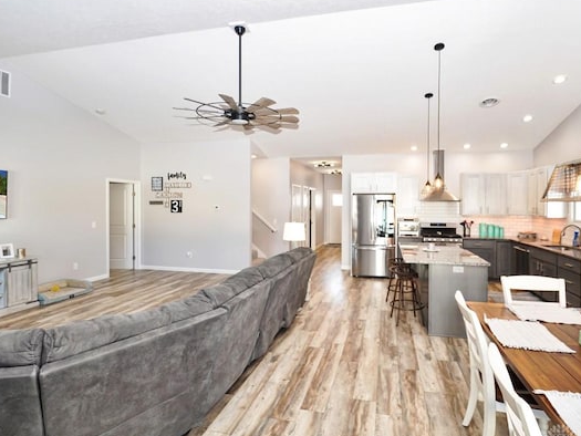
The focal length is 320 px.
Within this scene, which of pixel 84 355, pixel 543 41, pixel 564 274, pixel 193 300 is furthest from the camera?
pixel 564 274

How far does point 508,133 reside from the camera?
5824mm

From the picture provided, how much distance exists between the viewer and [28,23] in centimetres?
345

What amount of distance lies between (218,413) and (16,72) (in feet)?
19.8

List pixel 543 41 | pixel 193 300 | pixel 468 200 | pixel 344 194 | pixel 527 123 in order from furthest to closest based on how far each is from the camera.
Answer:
1. pixel 344 194
2. pixel 468 200
3. pixel 527 123
4. pixel 543 41
5. pixel 193 300

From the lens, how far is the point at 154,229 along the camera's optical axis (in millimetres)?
7809

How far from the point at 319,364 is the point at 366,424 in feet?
2.95

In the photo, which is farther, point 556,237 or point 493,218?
point 493,218

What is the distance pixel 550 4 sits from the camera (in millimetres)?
3086

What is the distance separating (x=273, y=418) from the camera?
7.60 ft

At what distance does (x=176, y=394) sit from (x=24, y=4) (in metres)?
3.65

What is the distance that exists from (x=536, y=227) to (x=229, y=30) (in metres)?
6.65

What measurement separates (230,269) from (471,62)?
19.4ft

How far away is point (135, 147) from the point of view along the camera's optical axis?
7.67 m

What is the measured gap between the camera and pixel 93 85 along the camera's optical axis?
553cm

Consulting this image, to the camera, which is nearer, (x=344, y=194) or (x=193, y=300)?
(x=193, y=300)

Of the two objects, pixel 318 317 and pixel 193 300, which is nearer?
pixel 193 300

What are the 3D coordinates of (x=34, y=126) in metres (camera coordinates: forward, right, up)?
(5.62, -4.20, 1.51)

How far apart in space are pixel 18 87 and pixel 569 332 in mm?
7448

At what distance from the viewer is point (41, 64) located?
5.17 m

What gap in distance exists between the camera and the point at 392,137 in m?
6.35

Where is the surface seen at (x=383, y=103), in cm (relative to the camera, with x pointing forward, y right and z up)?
(514, 154, 188)

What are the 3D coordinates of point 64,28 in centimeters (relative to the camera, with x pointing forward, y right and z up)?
(342, -227, 192)
